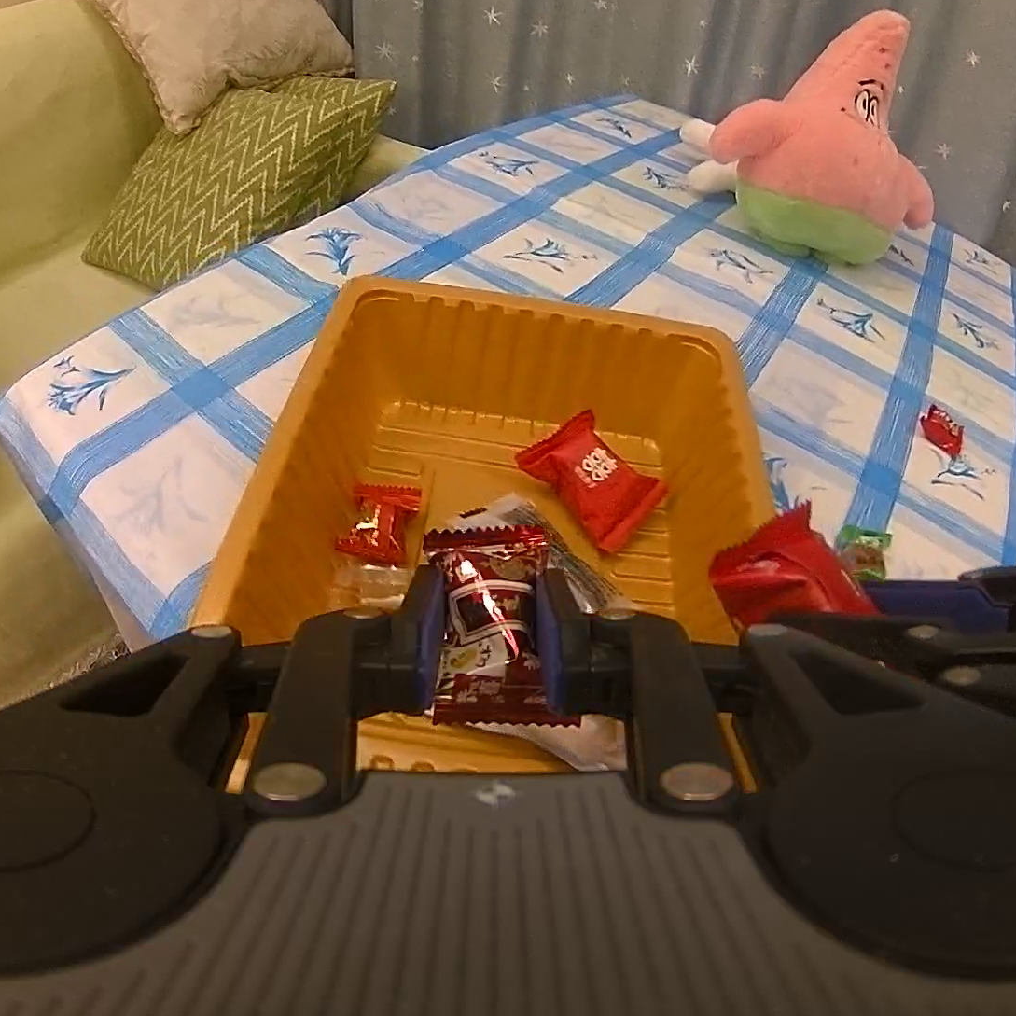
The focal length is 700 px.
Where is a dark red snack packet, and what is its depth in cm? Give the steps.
Position in the image: (587, 473)
Opposite edges: (551, 435), (639, 523)
Size in pixels = sqrt((639 - 551)^2 + (523 - 435)^2) = 124 px
Actual size ≈ 6.2 cm
Distance from the camera = focal length * actual size / size in pixels = 700 * 6.2 / 124 = 35.0 cm
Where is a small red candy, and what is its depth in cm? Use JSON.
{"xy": [384, 507], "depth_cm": 31.3}
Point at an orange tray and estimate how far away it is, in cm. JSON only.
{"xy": [421, 384], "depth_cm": 38.7}
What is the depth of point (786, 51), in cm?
78.3
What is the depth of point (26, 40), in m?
0.831
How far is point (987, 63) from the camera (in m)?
0.583
